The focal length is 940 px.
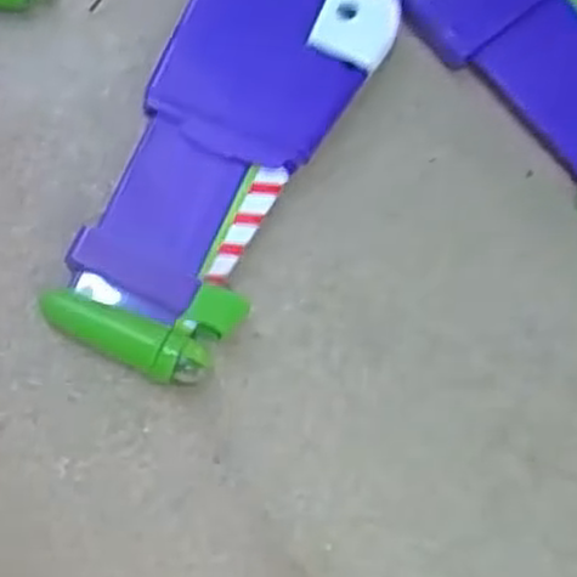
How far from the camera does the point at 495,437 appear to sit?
23.6cm

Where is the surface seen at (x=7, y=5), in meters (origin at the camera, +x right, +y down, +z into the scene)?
(-0.078, -0.079, 0.253)

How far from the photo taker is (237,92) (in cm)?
24.3

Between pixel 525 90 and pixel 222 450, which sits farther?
pixel 525 90

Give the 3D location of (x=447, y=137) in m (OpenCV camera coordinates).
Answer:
(0.042, -0.040, 0.257)

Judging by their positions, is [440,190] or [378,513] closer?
[378,513]

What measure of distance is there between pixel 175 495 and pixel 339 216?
0.083 metres

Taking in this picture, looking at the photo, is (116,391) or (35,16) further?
(35,16)

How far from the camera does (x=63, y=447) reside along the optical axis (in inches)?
8.74

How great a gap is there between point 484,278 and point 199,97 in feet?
0.284

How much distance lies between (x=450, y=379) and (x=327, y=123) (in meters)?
0.072

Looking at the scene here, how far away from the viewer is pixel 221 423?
22.9 centimetres

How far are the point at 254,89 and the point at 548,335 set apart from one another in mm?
97

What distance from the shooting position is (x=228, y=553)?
8.64 inches

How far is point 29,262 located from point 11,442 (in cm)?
4.6

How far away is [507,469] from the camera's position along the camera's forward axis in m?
0.234

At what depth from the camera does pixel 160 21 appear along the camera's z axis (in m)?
0.255

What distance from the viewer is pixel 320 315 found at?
24.0 centimetres

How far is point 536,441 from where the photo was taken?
237 mm

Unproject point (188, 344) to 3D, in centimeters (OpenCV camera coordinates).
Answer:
(-2.4, 1.3, 22.4)

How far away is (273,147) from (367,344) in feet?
0.181
